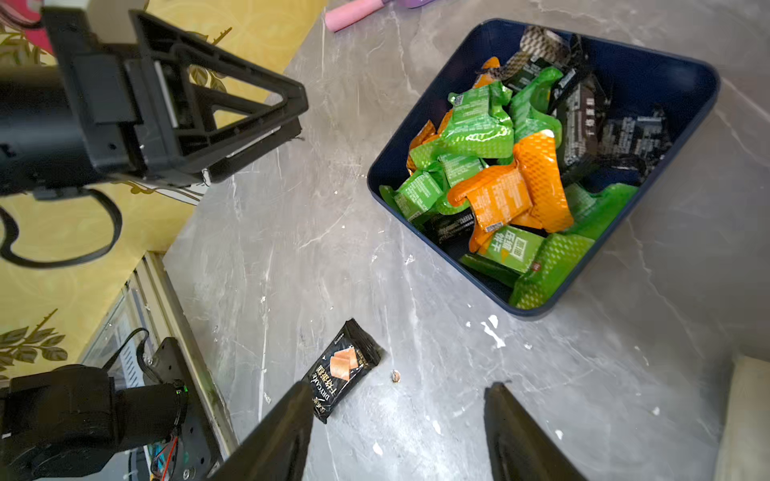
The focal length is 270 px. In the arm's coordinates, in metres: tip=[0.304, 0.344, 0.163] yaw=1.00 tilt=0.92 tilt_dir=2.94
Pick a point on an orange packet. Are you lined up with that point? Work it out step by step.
Orange packet: at (535, 147)
Going straight down, the gripper lands at: (473, 372)
Offset right in the image ~ 0.070 m
Offset up in the image ~ 0.145 m
Image right, in the arm's axes = (cos(yaw), sin(yaw)) = (cos(1.00), sin(1.00)) = (0.540, 0.841)
Image up, in the arm's axes = (-sin(yaw), cos(yaw)) = (-0.841, 0.540)
Move = offset right * image right + offset up * image up = 0.070 * (0.540, 0.841) + 0.145 * (-0.841, 0.540) = (-0.084, 0.137) m
Target = tip + move = (0.304, 0.344) + (-0.084, 0.137) = (0.220, 0.481) m
Distance to move = sqrt((-0.084)**2 + 0.137**2) = 0.161 m
Lined up (within 0.02 m)? 0.161 >= 0.02, so no
